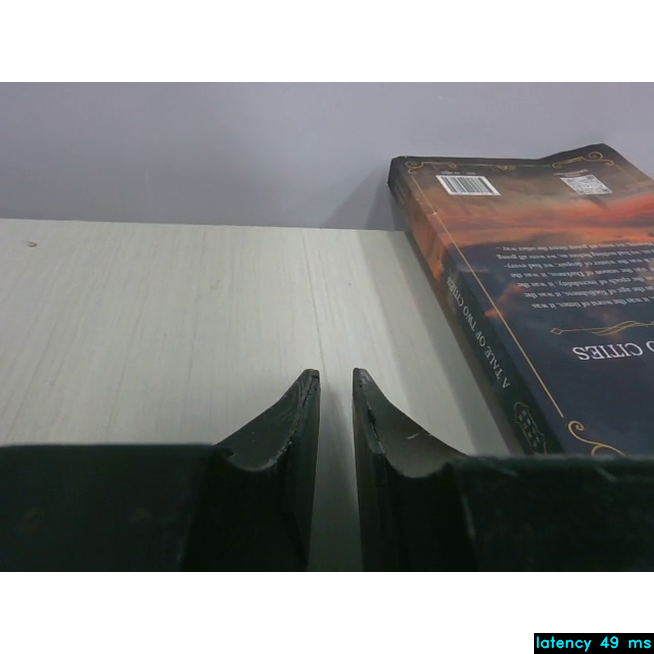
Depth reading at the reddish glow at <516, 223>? 20.8 cm
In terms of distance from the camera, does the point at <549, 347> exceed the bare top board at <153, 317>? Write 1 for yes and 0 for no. 0
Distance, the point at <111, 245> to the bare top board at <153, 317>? 6.1 cm
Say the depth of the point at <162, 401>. 16.1 cm
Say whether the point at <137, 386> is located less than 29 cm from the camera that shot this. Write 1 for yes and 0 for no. 1
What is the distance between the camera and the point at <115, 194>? 25.0 cm
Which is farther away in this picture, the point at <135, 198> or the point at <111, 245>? The point at <135, 198>
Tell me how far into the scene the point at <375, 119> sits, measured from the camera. 23.5 cm
